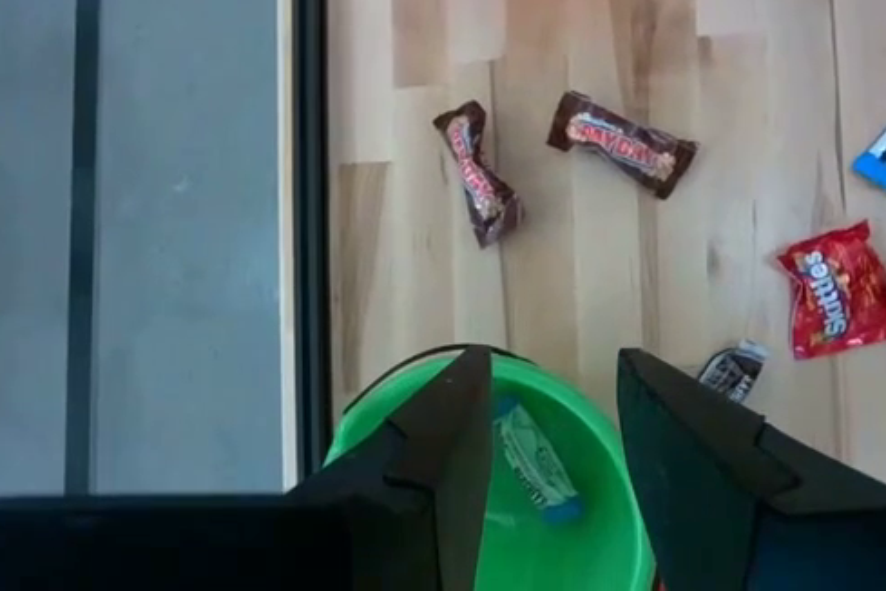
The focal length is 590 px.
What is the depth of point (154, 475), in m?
1.416
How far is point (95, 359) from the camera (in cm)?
146.8
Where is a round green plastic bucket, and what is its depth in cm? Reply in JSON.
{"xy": [589, 555], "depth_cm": 34.4}
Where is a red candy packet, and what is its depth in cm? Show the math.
Location: (847, 309)
Edges: (826, 232), (854, 346)
Apparent size = sqrt((854 - 826)**2 + (346 - 232)**2) = 117 px
Physical size ~ 7.5 cm
Distance from the camera = focal length * physical size / apparent size = 590 * 7.5 / 117 = 37.8 cm
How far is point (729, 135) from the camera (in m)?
0.393
